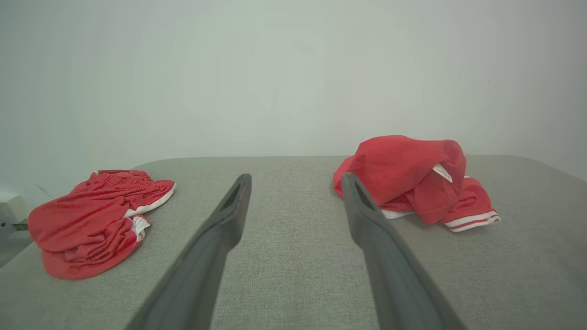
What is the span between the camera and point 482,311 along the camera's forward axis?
21.3 cm

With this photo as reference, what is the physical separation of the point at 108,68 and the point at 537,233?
96.3 centimetres

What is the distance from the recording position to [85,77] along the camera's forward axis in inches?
23.04

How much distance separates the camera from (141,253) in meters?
0.264

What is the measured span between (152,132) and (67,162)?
0.996 feet

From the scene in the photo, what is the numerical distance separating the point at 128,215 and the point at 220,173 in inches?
6.90

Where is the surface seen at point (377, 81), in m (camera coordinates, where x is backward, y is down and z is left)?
(-0.646, -0.273, -0.239)

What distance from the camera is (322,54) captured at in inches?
23.94

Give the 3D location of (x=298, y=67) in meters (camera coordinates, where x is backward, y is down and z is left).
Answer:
(-0.618, -0.300, -0.012)

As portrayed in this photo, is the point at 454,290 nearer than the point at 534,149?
Yes

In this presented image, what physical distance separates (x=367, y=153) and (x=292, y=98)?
409 mm

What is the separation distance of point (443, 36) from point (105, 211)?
0.848 metres

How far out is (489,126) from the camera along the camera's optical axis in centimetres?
72.0

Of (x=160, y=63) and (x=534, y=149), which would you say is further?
(x=534, y=149)

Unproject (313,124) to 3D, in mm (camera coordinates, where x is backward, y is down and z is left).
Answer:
(-686, -156, -58)

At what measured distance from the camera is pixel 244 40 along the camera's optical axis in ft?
1.913

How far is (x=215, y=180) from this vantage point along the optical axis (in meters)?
0.417

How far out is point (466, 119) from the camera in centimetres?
70.6

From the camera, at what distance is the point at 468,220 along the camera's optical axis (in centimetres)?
28.7

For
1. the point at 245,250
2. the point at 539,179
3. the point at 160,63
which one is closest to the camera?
the point at 245,250

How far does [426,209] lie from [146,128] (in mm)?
734

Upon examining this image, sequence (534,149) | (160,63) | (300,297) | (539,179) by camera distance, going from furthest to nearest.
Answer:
(534,149) > (160,63) > (539,179) > (300,297)
